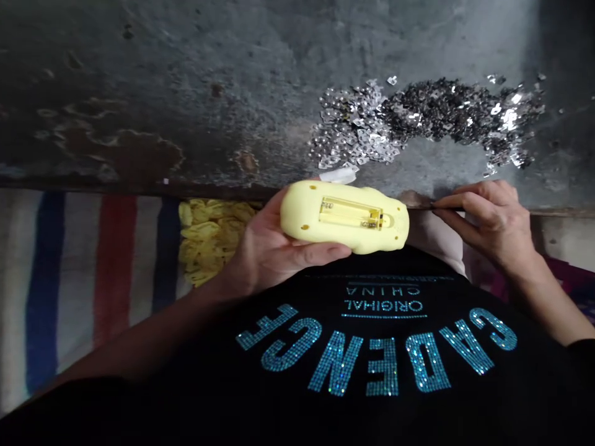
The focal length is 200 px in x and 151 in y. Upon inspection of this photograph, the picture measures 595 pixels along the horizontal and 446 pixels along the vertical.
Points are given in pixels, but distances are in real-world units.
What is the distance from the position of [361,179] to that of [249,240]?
0.131 m

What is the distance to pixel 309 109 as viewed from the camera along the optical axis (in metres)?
0.224

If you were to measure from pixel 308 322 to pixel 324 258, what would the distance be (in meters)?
0.061

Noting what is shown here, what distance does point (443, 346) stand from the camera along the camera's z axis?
10.9cm

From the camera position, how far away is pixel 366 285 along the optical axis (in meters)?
0.170

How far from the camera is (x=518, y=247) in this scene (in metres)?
0.126

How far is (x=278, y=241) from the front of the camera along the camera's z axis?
0.578 feet

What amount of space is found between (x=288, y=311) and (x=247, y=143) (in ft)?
0.697

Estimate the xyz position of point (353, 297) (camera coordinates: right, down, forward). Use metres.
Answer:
(0.042, 0.080, 0.159)

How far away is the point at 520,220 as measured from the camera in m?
0.116

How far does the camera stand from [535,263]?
0.423ft

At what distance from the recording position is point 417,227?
28.8 centimetres

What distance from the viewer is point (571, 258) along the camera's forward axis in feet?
1.979

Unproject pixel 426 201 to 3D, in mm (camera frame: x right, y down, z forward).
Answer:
(139, -33, 196)

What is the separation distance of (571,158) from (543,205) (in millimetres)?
93

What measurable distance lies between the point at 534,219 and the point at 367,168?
4.027ft

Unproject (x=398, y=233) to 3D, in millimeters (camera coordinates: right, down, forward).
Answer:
(85, 13, 163)

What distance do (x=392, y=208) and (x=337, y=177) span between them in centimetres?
6.0
